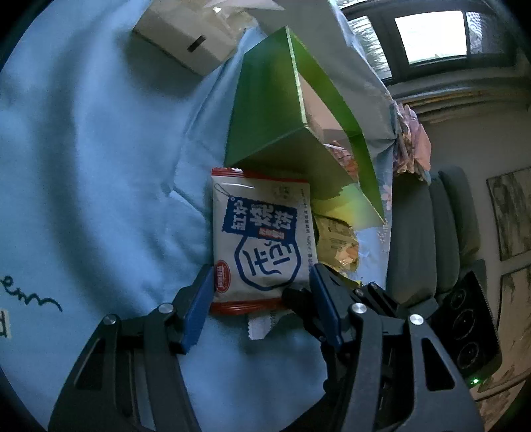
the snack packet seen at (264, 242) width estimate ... 0.07 metres
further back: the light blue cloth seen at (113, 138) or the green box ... The green box
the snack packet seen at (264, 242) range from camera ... 0.13 metres
